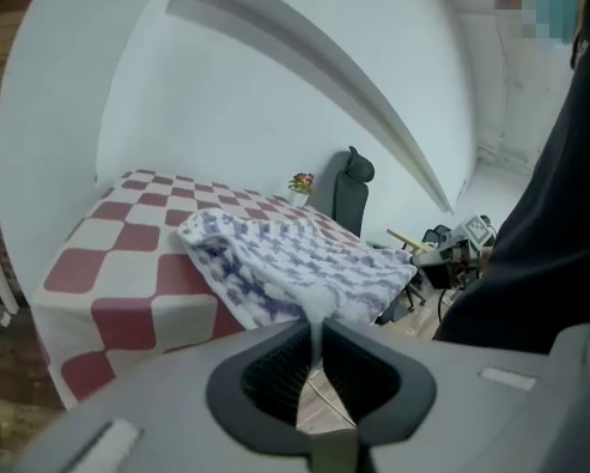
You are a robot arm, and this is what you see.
From the look of it, pixel (267, 188) is 88.0 centimetres from the camera.
The real-world distance between pixel (267, 188) and pixel (401, 297) is approximately 202.9 centimetres.
Of pixel (407, 338) and pixel (396, 308), the lower depth value goes to pixel (407, 338).
Along the camera's viewing axis, pixel (351, 156) is 103.7 centimetres out.
The range from the camera to pixel (401, 297) is 192.3 centimetres.
Pixel (328, 82) appears at a camera distance of 73.7 centimetres.
